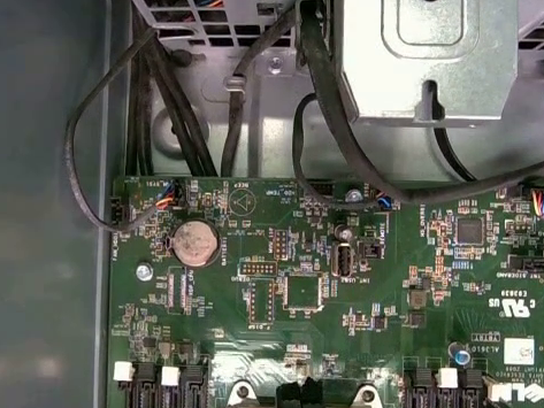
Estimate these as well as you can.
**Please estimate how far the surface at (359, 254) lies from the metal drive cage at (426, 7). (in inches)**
Estimated: 4.3 inches.

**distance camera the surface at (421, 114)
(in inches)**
It's about 5.1 inches away.

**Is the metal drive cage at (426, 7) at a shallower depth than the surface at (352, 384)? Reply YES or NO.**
YES

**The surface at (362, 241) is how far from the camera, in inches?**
Close to 8.0 inches.

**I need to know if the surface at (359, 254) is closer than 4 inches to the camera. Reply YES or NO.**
NO

